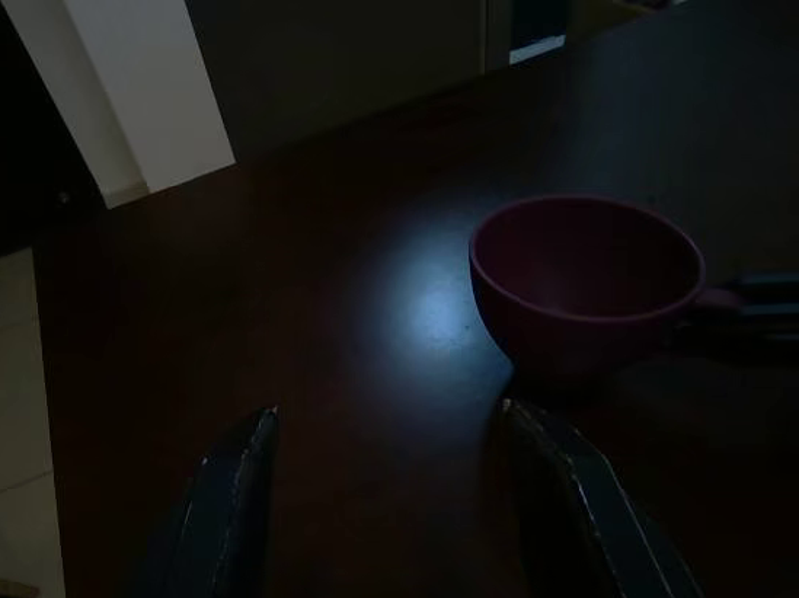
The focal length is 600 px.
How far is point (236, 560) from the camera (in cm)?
7.3
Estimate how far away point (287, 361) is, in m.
0.313
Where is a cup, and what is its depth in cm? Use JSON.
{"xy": [585, 277], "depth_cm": 29.6}
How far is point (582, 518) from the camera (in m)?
0.075
